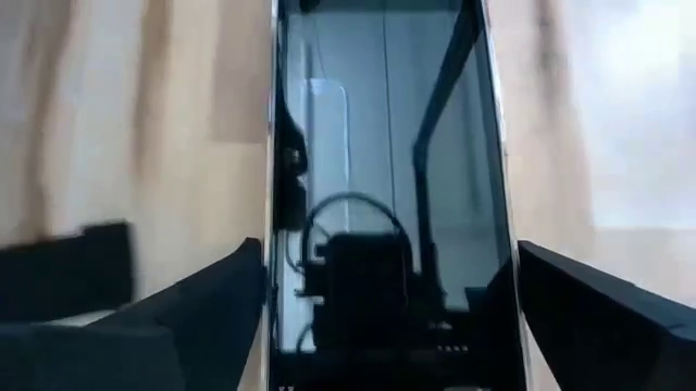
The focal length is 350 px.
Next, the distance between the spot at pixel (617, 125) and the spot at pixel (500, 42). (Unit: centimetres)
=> 5.8
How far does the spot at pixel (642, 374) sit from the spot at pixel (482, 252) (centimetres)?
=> 4.4
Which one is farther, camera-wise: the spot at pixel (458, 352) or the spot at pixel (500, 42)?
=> spot at pixel (500, 42)
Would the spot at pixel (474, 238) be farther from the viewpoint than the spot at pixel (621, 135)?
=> No
